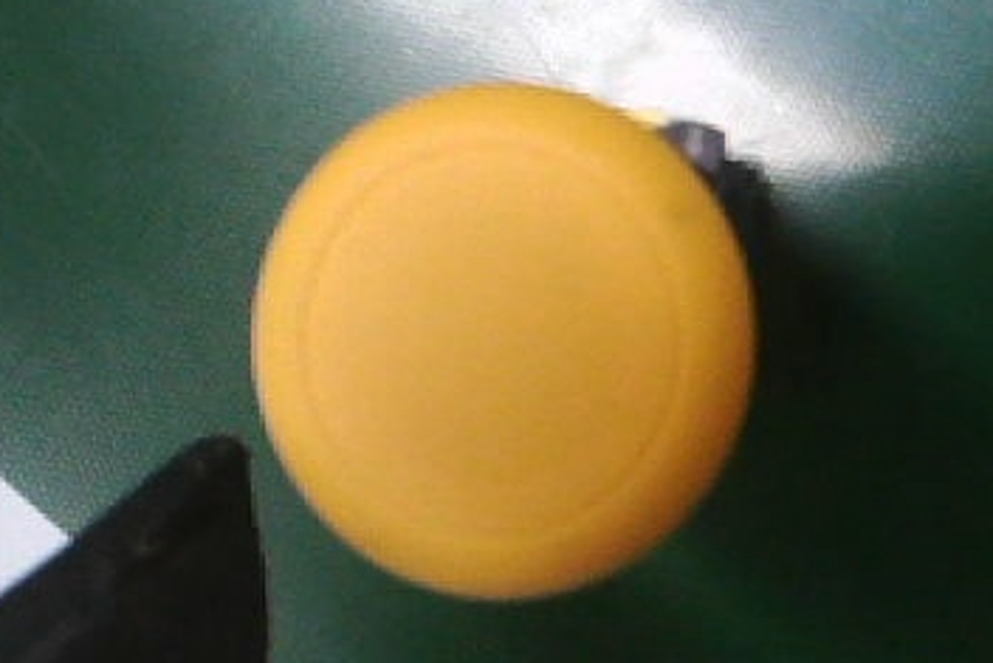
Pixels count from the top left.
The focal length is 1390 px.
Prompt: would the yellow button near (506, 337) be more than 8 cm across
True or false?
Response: False.

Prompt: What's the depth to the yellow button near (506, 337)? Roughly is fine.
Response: 4 in.

